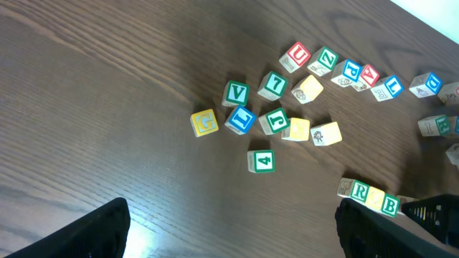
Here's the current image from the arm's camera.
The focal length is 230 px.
Left/right direction to push the block near <297, 56> to the yellow cube near <204, 125>: left.
Sliding the yellow cube near <204, 125> over to the block near <297, 56> would move it in the image in this vertical direction: up.
In image coordinates, the gripper lies on the following side of the blue-lettered cube near <239, 122>: left.
